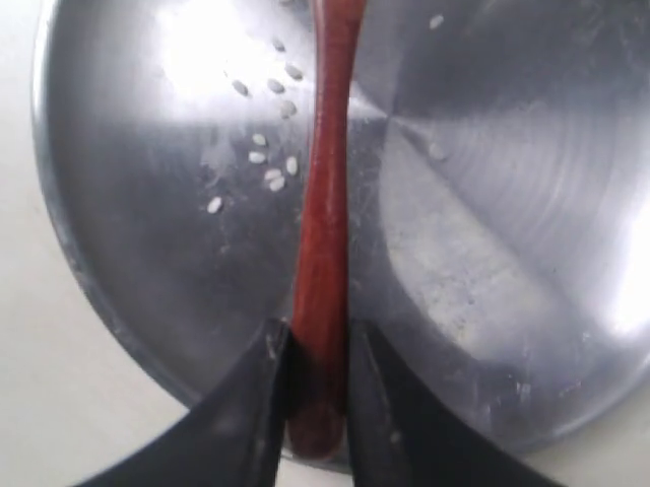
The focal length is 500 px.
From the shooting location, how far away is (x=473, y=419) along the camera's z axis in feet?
0.483

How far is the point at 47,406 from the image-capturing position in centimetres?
15.6

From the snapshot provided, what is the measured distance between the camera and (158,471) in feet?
0.199

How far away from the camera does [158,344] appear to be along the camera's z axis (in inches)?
5.67

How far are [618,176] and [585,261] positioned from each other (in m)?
0.027

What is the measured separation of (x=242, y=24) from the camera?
153mm

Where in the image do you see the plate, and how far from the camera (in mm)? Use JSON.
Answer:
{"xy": [488, 203], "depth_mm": 153}

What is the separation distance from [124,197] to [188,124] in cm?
2.9

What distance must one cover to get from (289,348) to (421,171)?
75 mm

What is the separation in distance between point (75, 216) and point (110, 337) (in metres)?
0.039

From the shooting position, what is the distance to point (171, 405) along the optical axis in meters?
0.155

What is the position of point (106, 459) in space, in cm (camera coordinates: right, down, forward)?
(-6.7, 7.3, 15.6)

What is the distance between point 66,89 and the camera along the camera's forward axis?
14.8 cm

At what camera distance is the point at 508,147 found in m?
0.153

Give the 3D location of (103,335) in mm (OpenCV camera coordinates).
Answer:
(-68, 35, 155)
